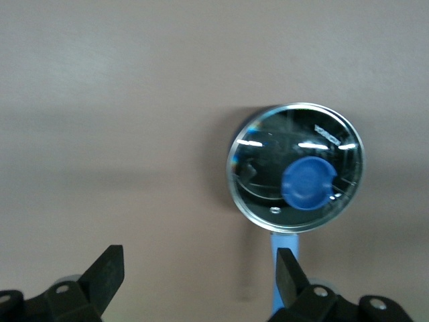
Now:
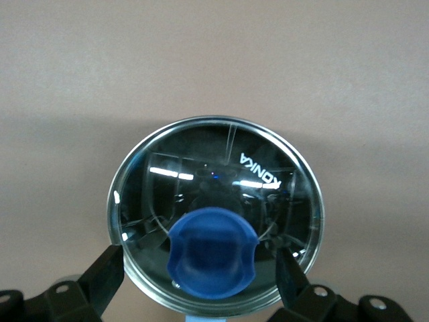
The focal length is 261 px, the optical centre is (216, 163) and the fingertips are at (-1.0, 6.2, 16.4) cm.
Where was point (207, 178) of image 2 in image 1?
[296, 141]
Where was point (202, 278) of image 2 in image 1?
[303, 199]
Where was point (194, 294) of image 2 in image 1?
[299, 207]
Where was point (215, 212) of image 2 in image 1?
[311, 159]
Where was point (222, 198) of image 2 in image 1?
[307, 153]
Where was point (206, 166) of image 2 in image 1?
[294, 134]
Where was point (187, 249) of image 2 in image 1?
[294, 183]
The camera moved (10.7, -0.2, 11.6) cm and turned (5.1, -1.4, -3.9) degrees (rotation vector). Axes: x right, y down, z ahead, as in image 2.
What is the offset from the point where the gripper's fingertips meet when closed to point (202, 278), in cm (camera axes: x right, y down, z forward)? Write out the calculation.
Same point in image 1: (303, 199)
Lens distortion: small
With the camera's turn undone = (303, 199) rotated by (-5.1, 1.4, 3.9) degrees = (308, 230)
Parallax in x = 308 - 202 = 106 px
Pixels from centre = 308 - 216 = 92 px
Depth = (focal length * move right - pixels from centre * move ahead) / parallax = (261 * 10.7 - 92 * 11.6) / 106 = (2792.7 - 1067.2) / 106 = 1725.5 / 106 = 16.3 cm
Right of the camera = (x - centre x) * depth / focal length = (202 - 216) * 16.3 / 261 = -0.9 cm
Down from the camera = (y - centre y) * depth / focal length = (278 - 163) * 16.3 / 261 = 7.2 cm
From the fingertips = (right, down, depth) - fingertips = (-0.9, 7.2, 16.3) - (-1.0, 6.2, 16.4) = (0.1, 1.0, -0.1) cm
Is that point where the fingertips would close? yes
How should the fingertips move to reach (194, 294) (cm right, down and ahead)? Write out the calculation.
Same point in image 1: (299, 207)
Lens distortion: small
With the camera's turn undone = (299, 207) rotated by (-5.1, 1.4, 3.9) degrees = (304, 238)
Parallax in x = 304 - 194 = 110 px
Pixels from centre = 304 - 216 = 88 px
Depth = (focal length * move right - pixels from centre * move ahead) / parallax = (261 * 10.7 - 88 * 11.6) / 110 = (2792.7 - 1020.8) / 110 = 1771.9 / 110 = 16.1 cm
Right of the camera = (x - centre x) * depth / focal length = (194 - 216) * 16.1 / 261 = -1.4 cm
Down from the camera = (y - centre y) * depth / focal length = (294 - 163) * 16.1 / 261 = 8.1 cm
From the fingertips = (right, down, depth) - fingertips = (-1.4, 8.1, 16.1) - (-1.0, 6.2, 16.4) = (-0.4, 1.9, -0.3) cm
Is that point where the fingertips would close? no
